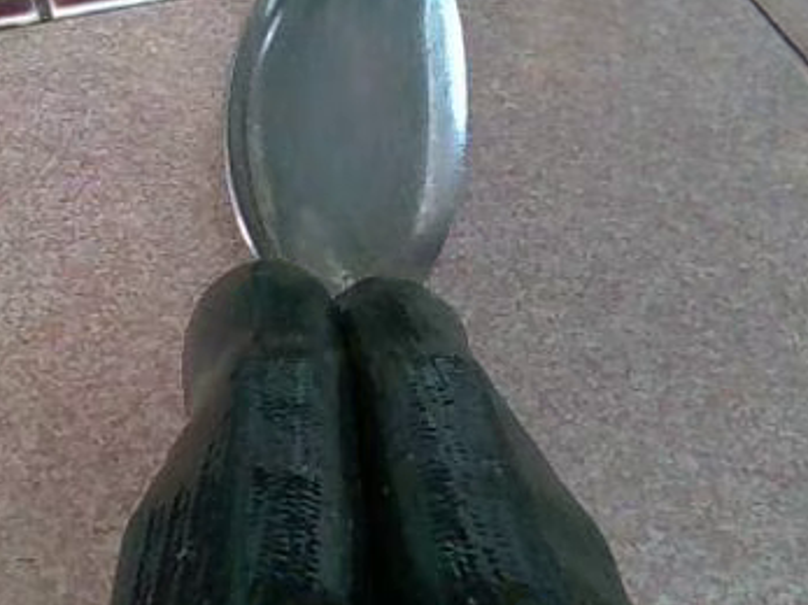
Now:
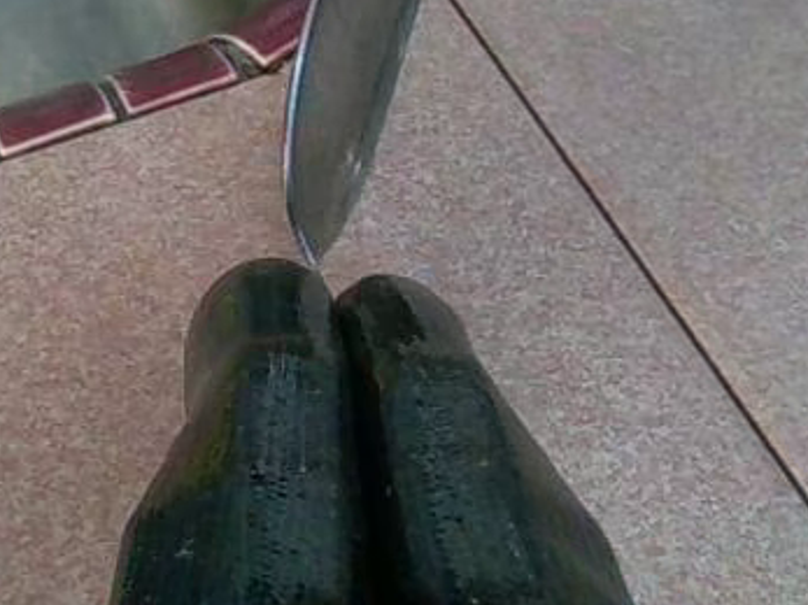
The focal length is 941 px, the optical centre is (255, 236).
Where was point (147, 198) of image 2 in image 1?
hidden
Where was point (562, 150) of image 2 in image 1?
[776, 20]
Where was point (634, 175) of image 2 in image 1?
out of view
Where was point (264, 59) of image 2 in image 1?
out of view
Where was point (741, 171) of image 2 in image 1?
out of view
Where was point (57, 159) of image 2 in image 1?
out of view
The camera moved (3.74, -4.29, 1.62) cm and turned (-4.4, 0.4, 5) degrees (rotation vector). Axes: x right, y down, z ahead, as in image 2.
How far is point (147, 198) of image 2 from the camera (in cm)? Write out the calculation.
In image 1: hidden, so can't triangulate
Depth ≈ 12.9 cm
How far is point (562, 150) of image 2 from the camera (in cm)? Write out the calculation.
In image 1: (776, 20)
Lens distortion: small
Without the rotation = (776, 20) rotated by (4.4, -0.4, -5) degrees = (755, -102)
Shift in y = -102 - 150 = -252 px
Pixels from centre = -102 - 236 = -338 px
Depth = (focal length · move down - pixels from centre · move ahead) / shift = (941 · (-4.29) - (-338) · 1.62) / (-252) = (-4036.89 - (-547.56)) / (-252) = -3489.33 / (-252) = 13.8 cm
